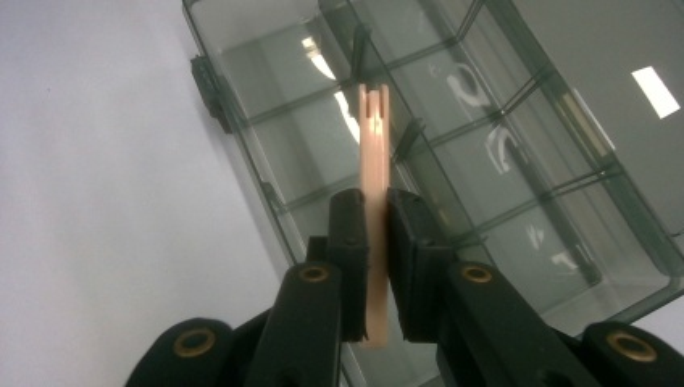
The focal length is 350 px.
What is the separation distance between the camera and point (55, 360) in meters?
0.15

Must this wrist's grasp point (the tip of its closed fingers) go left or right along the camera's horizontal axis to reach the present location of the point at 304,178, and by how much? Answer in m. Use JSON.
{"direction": "left", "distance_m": 0.027}

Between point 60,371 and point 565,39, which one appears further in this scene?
point 565,39

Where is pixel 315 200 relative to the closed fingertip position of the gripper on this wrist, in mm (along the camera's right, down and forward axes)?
(-22, -3, 59)

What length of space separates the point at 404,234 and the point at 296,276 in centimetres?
2.6

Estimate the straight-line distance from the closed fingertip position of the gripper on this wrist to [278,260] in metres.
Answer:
0.07

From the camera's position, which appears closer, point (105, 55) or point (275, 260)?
point (275, 260)

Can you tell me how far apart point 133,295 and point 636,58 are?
0.29 m

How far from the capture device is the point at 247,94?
0.599 ft

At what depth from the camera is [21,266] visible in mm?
163

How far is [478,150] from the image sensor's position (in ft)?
0.58

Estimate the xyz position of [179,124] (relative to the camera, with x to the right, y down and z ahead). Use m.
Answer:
(-0.083, -0.035, 0.180)

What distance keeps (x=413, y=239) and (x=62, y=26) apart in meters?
0.23

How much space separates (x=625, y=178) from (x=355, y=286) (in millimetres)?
128

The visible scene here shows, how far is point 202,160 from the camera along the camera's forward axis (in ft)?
0.58

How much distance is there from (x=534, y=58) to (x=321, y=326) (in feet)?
0.50

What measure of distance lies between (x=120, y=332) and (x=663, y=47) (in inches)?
12.47

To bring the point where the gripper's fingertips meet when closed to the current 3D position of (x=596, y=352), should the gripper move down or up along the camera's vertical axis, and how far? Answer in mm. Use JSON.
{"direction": "down", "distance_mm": 17}

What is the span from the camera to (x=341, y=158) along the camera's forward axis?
0.577ft

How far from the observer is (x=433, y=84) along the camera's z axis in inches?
7.31

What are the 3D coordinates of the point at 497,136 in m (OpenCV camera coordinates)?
(0.080, -0.029, 0.179)

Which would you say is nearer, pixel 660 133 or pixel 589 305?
pixel 589 305

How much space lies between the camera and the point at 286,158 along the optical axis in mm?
176

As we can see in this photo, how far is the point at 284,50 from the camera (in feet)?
0.62

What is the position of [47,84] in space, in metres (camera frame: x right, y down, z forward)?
(-0.154, -0.057, 0.183)
